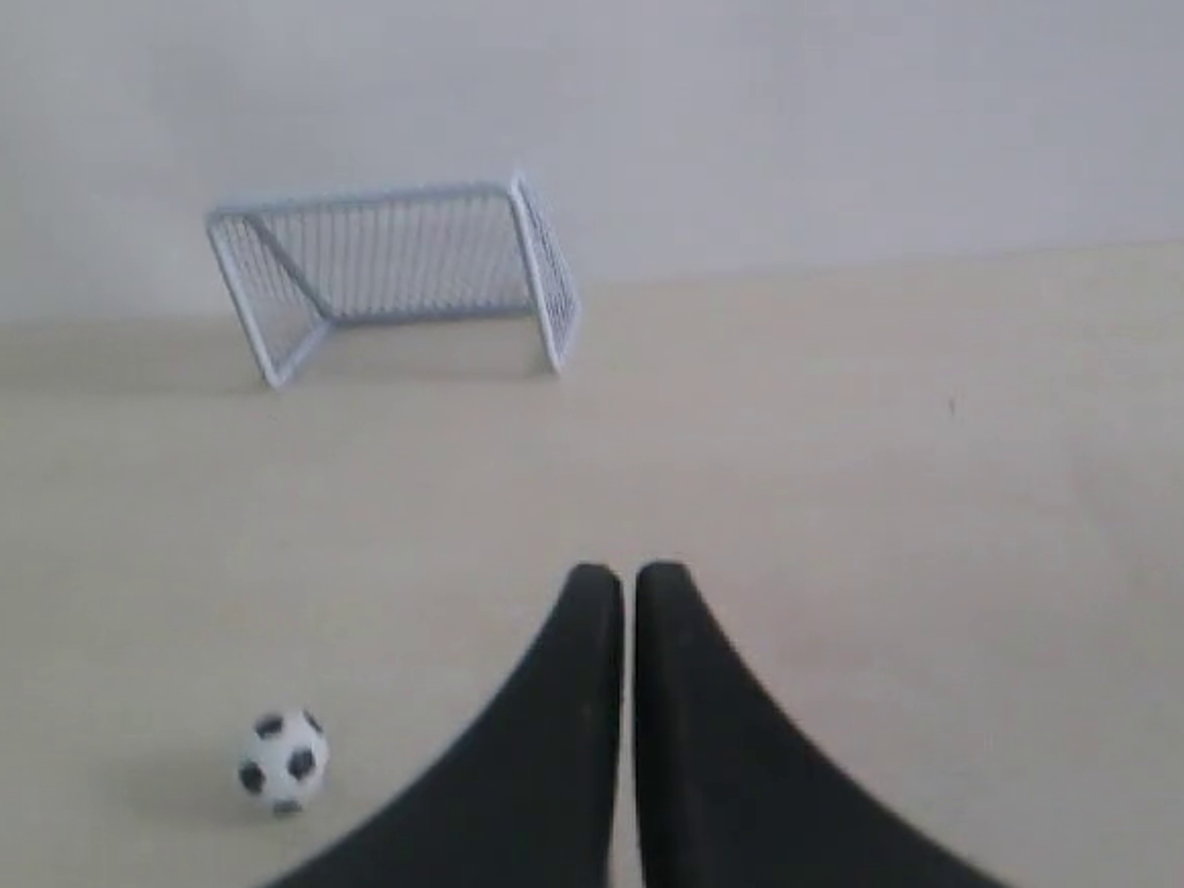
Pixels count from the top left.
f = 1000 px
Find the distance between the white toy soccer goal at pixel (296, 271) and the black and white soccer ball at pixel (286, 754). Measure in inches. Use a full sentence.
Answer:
The estimated distance from the black and white soccer ball at pixel (286, 754) to the white toy soccer goal at pixel (296, 271) is 16.4 in.
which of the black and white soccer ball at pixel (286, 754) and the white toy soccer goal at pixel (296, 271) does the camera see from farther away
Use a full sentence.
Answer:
Of the two, the black and white soccer ball at pixel (286, 754) and the white toy soccer goal at pixel (296, 271), the farther is the white toy soccer goal.
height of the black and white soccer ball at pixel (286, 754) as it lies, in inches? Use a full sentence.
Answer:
As it sits, the black and white soccer ball at pixel (286, 754) is 1.5 in tall.
